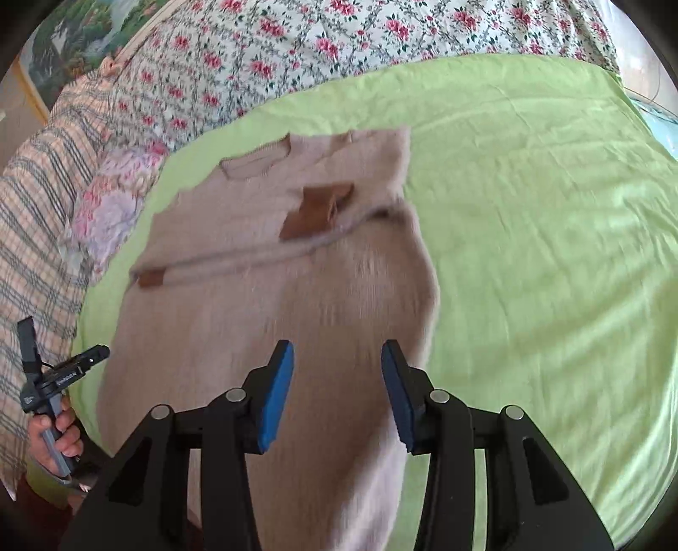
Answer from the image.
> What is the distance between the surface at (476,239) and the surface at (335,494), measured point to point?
20.2 cm.
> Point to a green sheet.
(530,254)
